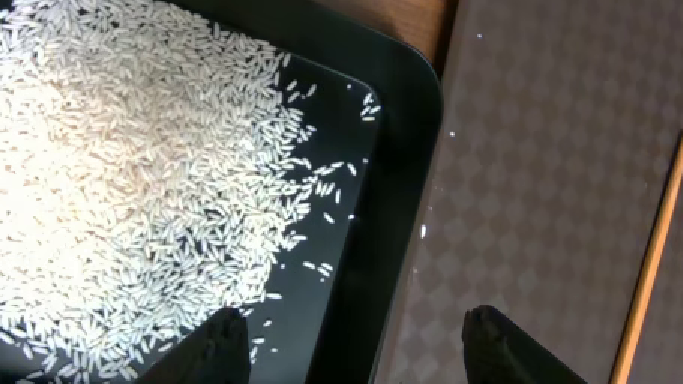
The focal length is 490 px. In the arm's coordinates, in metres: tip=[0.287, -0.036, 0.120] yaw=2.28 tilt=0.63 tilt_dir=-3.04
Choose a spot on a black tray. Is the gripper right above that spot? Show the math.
Black tray: at (329, 314)
Where the gripper would land: (236, 248)
Gap right in the picture ≈ 0.044 m
Gap up in the picture ≈ -0.033 m
Picture right, in the arm's axes = (cos(yaw), sin(yaw)) = (cos(2.28), sin(2.28)) = (-0.651, 0.759)
Picture up, in the arm's axes = (-sin(yaw), cos(yaw)) = (-0.759, -0.651)
Move = gap right × picture right + gap up × picture up = 0.044 × (-0.651, 0.759) + (-0.033) × (-0.759, -0.651) = (-0.004, 0.055) m
New position = tip + move = (0.287, -0.036) + (-0.004, 0.055) = (0.283, 0.019) m
Distance to move = √((-0.004)² + 0.055²) = 0.055 m
Lined up (within 0.02 m)? 0.055 ≥ 0.02, so no
